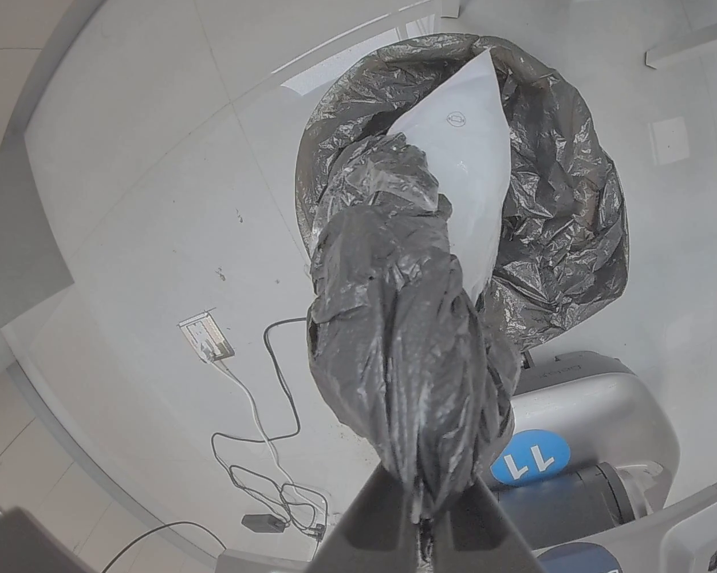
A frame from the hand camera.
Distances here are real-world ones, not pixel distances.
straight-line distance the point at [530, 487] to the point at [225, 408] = 772 mm
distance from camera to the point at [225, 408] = 782 mm
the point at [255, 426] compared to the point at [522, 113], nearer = the point at [522, 113]
